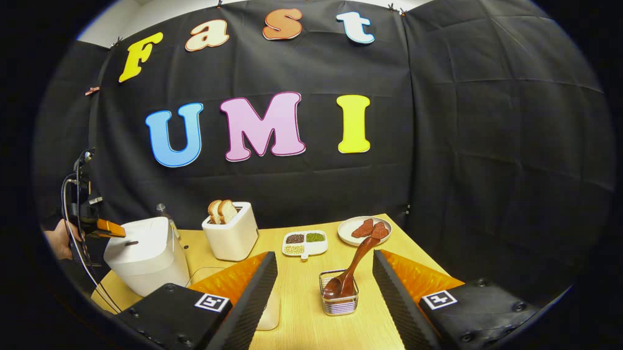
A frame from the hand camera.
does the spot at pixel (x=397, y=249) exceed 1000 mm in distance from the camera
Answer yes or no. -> no
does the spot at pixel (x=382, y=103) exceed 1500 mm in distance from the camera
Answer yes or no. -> no
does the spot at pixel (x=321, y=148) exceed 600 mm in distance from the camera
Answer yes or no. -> yes
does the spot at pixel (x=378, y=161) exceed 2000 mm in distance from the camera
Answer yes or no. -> no
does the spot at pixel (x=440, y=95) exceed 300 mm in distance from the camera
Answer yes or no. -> yes
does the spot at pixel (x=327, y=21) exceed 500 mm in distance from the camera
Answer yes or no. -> yes
